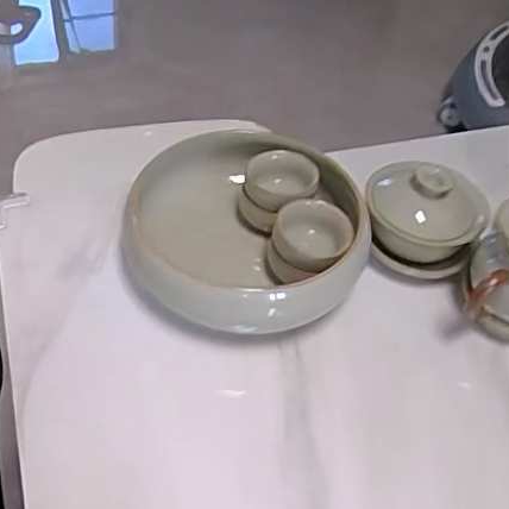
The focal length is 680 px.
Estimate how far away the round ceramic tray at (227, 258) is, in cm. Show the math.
Edge pixels: (120, 233), (370, 233)
True size ~ 20.5 cm
Apparent size = 370 - 120 = 250 px
Depth = focal length * true size / apparent size = 680 * 20.5 / 250 = 55.8 cm
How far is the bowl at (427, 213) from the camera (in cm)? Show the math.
Edge pixels: (367, 208), (490, 208)
True size ~ 10.3 cm
Apparent size = 490 - 367 = 123 px
Depth = focal length * true size / apparent size = 680 * 10.3 / 123 = 56.9 cm
